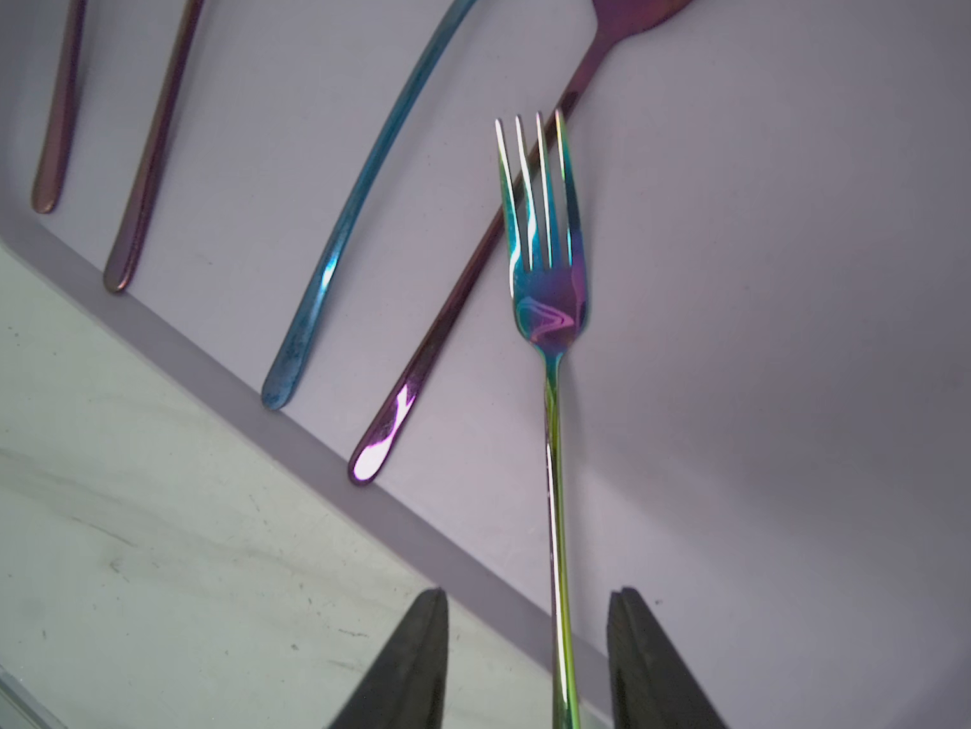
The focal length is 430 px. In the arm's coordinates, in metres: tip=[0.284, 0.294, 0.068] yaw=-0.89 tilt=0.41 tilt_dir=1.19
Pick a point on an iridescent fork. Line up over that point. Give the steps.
Iridescent fork: at (555, 449)
Going straight down, the gripper lands at: (564, 519)
Error right in the image ~ -0.003 m
Error up in the image ~ 0.022 m
Image right, in the arm's axes = (cos(yaw), sin(yaw)) = (cos(-0.89), sin(-0.89)) = (0.629, -0.777)
Image up, in the arm's axes = (-sin(yaw), cos(yaw)) = (0.777, 0.629)
Move = error right * image right + error up * image up = -0.003 * (0.629, -0.777) + 0.022 * (0.777, 0.629) = (0.015, 0.016) m
Target = tip + move = (0.284, 0.294) + (0.015, 0.016) = (0.299, 0.310) m
Distance to move = sqrt(0.015**2 + 0.016**2) = 0.022 m
Lined up before the move (within 0.02 m)? 0.022 >= 0.02, so no
